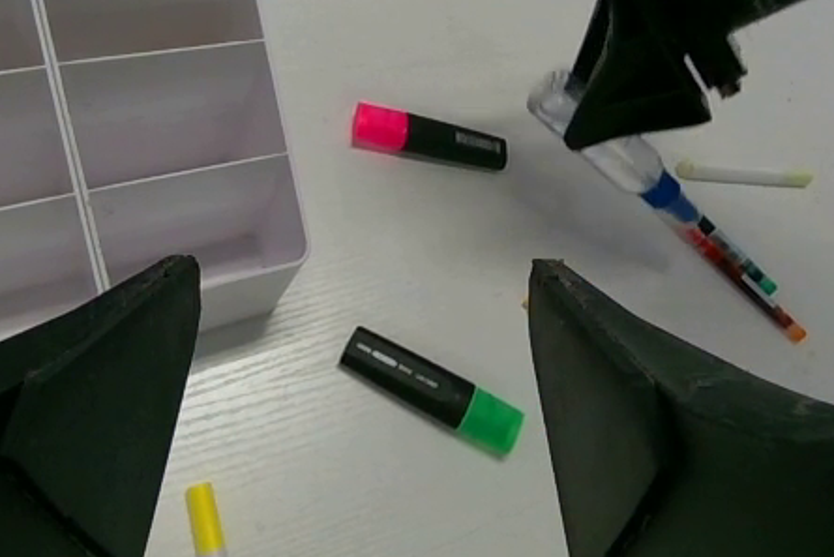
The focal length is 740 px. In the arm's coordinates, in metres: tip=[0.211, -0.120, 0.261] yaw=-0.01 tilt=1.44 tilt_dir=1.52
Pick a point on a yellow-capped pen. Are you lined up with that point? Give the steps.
Yellow-capped pen: at (199, 497)
Going straight down, the gripper lands at: (212, 483)
Gap right in the picture ≈ -0.005 m
Gap up in the picture ≈ -0.007 m
Picture right, in the arm's axes = (cos(yaw), sin(yaw)) = (cos(-0.01), sin(-0.01)) = (1.000, -0.010)
Picture up, in the arm's axes = (-sin(yaw), cos(yaw)) = (0.010, 1.000)
Move = gap right × picture right + gap up × picture up = -0.005 × (1.000, -0.010) + (-0.007) × (0.010, 1.000) = (-0.005, -0.007) m
New position = tip + move = (0.211, -0.120) + (-0.005, -0.007) = (0.206, -0.127) m
Length of the move = √((-0.005)² + (-0.007)²) = 0.009 m
Lined up (within 0.02 m)? 0.009 < 0.02, so yes
